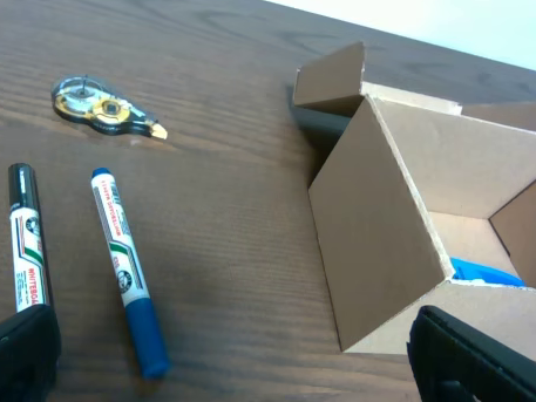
What's the depth to the blue marker at pixel (x=136, y=297)?
(A) 8.2 inches
(B) 13.6 inches
A
How far must I push the gripper forward so the fingertips line up with the box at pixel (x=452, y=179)?
(A) 18.0 inches
(B) 4.2 inches
(C) 2.1 inches
(D) 8.7 inches
D
Find the left/right offset of the box relative to the tips of the gripper.
(A) right: 7.3 inches
(B) left: 7.3 inches
A
Would the gripper have to move left or right to meet the blue marker at pixel (x=136, y=297)?
(A) right
(B) left
B
